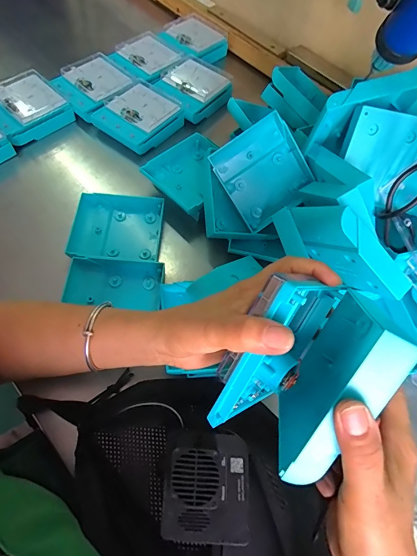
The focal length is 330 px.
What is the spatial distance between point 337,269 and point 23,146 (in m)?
0.494

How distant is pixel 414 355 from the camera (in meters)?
0.179

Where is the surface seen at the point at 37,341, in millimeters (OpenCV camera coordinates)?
(-149, 55, 280)

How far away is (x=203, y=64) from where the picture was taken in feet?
1.921

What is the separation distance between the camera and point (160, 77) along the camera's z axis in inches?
21.95

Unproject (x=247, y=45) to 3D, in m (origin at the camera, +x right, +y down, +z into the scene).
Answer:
(0.075, -0.455, 0.630)

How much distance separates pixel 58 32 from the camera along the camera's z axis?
2.376 ft

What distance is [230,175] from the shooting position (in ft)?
1.379

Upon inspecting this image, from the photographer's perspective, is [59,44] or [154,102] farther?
[59,44]

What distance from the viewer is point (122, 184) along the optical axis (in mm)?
484

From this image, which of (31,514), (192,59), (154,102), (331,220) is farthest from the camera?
(192,59)

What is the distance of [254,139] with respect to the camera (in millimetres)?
405

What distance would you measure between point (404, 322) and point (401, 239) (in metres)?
0.102

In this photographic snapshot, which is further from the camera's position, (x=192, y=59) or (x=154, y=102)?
(x=192, y=59)

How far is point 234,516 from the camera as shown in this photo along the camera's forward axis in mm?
273

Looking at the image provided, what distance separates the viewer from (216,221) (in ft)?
1.396

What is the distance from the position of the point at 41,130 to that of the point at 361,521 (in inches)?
23.41

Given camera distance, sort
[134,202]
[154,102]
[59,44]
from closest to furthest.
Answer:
[134,202], [154,102], [59,44]

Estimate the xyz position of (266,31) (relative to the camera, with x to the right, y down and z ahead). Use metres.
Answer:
(0.115, -0.490, 0.641)

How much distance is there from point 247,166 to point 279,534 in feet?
1.253

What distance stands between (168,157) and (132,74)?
0.213 m

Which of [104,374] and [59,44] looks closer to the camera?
[104,374]

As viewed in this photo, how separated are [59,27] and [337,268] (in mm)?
816
